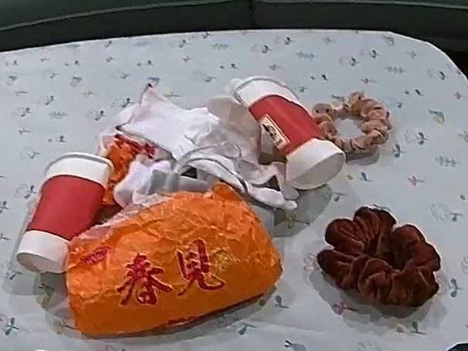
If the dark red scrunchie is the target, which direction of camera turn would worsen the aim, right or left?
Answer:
left
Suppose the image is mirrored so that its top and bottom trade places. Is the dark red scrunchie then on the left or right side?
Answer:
right
